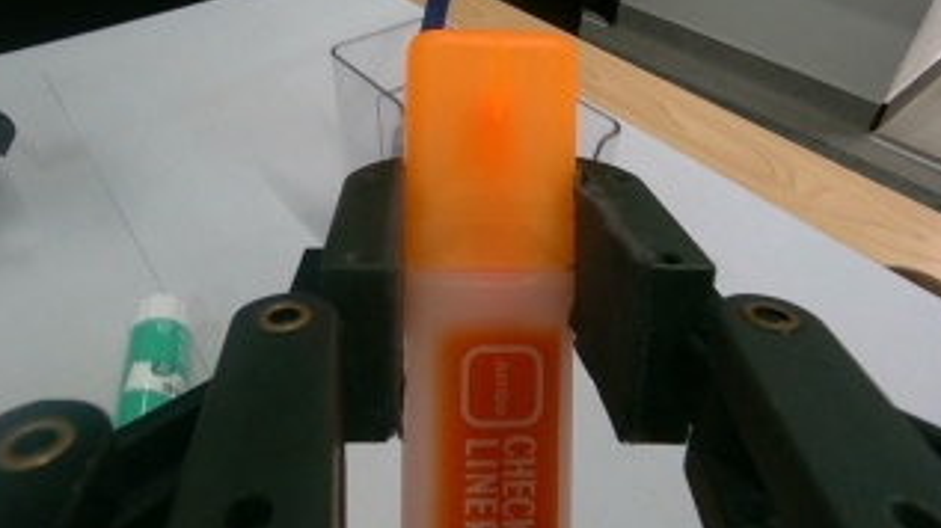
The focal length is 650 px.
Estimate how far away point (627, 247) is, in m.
0.08
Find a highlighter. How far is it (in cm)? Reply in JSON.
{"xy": [488, 120], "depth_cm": 9.6}
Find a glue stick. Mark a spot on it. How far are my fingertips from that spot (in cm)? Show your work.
Where the fingertips would meet: pixel (480, 214), depth ≈ 11.2 cm
Glue stick: pixel (155, 363), depth ≈ 25.5 cm
Forward = object depth − fingertip depth = 25.5 − 11.2 = 14.3 cm
Right of the fingertips ≈ -11.7 cm
Down from the fingertips ≈ 6.8 cm
Total distance = √(forward² + right² + down²) = √(14.3² + (-11.7)² + 6.8²) = 19.7 cm
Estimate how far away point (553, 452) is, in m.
0.09
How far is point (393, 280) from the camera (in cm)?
7.4
